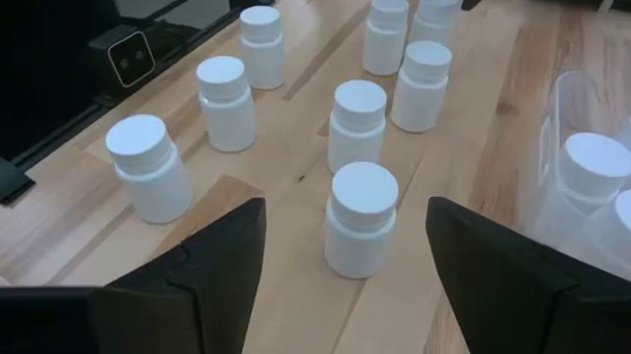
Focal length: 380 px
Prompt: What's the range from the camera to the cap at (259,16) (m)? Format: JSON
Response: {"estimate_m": 0.336}

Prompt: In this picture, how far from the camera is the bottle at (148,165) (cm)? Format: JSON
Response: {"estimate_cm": 22.9}

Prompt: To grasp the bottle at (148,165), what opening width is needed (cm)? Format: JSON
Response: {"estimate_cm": 3.6}

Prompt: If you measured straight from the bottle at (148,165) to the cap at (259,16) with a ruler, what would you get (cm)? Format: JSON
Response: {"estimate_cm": 17.5}

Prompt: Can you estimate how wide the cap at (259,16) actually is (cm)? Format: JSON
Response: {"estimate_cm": 3.5}

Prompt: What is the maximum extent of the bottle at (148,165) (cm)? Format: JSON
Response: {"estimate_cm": 7.6}

